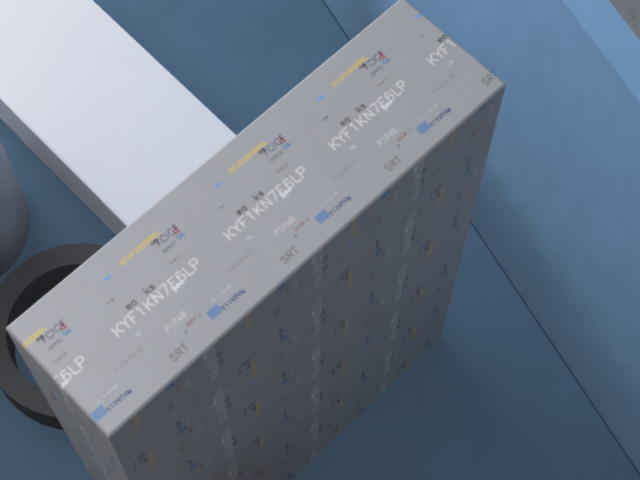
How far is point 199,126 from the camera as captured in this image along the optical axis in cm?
76.6

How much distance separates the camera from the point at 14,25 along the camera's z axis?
0.794 metres

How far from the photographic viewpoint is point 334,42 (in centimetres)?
83.7

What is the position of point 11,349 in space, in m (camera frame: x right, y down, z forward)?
(-0.170, 0.060, 0.740)

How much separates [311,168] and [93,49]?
33.5 centimetres

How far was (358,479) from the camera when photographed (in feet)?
2.369

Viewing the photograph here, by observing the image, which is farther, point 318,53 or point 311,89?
point 318,53

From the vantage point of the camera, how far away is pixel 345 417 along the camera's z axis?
2.338ft

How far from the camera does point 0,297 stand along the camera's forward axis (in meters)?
0.738

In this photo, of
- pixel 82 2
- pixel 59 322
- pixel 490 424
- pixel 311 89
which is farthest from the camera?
pixel 82 2

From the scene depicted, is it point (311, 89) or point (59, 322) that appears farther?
point (311, 89)

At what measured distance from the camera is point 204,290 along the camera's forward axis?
18.52 inches

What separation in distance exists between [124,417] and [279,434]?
185 millimetres

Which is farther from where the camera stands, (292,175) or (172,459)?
(172,459)

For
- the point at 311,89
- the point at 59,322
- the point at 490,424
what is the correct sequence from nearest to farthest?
the point at 59,322 → the point at 311,89 → the point at 490,424

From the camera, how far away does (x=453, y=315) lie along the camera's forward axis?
762mm

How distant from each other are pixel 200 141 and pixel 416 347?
0.556 feet

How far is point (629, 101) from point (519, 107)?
12.9cm

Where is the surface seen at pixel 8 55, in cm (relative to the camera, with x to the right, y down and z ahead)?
(-18.2, -10.8, 78.5)

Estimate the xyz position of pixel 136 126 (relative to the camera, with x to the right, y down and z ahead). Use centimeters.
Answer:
(-10.4, -6.5, 76.6)

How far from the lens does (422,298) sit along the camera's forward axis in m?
0.653

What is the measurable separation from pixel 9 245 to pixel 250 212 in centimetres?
31.1

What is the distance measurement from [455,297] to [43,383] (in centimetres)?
32.3
